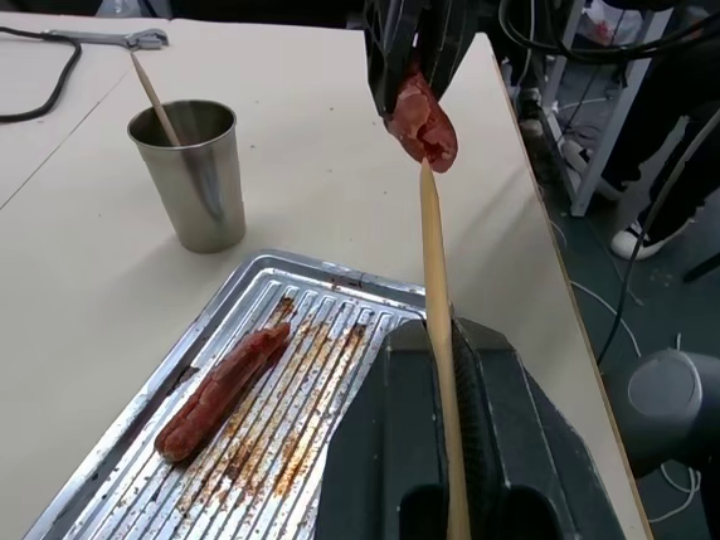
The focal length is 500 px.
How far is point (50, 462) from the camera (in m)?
0.23
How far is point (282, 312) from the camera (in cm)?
30.6
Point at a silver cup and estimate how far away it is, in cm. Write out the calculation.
Location: (196, 175)
Endpoints: (179, 101), (194, 251)
Size in pixels = √((194 − 179)² + (251 − 101)²) = 151 px
Real size ≈ 9.8 cm
Distance = focal length × real size ÷ size in pixels = 500 × 9.8 ÷ 151 = 32.5 cm
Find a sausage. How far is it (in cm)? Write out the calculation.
Location: (217, 395)
Endpoints: (165, 458), (273, 327)
Size in pixels = √((273 − 165)² + (458 − 327)²) = 170 px
Real size ≈ 8.8 cm
Distance = focal length × real size ÷ size in pixels = 500 × 8.8 ÷ 170 = 25.9 cm
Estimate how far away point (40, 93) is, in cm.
49.6
